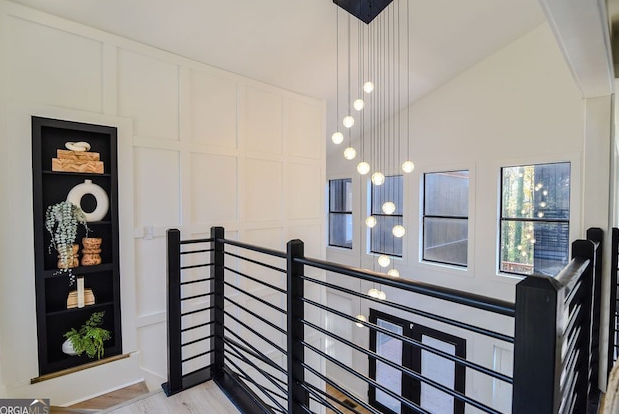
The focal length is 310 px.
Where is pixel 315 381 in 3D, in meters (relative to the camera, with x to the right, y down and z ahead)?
(0.09, 2.57, 4.56)

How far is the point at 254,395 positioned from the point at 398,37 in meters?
4.05

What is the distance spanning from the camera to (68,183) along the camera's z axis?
263cm

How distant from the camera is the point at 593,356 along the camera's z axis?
2361 millimetres

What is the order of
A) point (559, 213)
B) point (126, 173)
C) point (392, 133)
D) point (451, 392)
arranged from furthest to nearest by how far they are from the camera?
point (392, 133) → point (559, 213) → point (126, 173) → point (451, 392)

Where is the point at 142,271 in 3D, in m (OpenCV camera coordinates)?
(-1.60, 0.62, 2.94)

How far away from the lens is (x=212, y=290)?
7.64 feet

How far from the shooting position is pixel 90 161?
263 cm

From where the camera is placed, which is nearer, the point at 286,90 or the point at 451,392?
the point at 451,392

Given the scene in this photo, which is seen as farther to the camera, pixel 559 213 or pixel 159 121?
pixel 559 213

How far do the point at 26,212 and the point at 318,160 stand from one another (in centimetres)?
335

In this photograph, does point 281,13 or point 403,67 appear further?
point 403,67

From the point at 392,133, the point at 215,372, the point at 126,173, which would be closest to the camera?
the point at 215,372

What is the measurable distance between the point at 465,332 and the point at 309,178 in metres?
3.24

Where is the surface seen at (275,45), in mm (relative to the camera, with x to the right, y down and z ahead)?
(-378, -1789, 3409)

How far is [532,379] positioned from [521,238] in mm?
4229

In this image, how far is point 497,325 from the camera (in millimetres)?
4302

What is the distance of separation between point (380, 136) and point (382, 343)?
3.99m

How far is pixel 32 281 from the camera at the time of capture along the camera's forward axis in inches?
93.4

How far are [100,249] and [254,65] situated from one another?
8.29 feet

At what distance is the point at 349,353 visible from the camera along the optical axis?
644cm

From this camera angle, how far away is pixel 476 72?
4.52 metres

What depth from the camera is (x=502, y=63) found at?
426cm
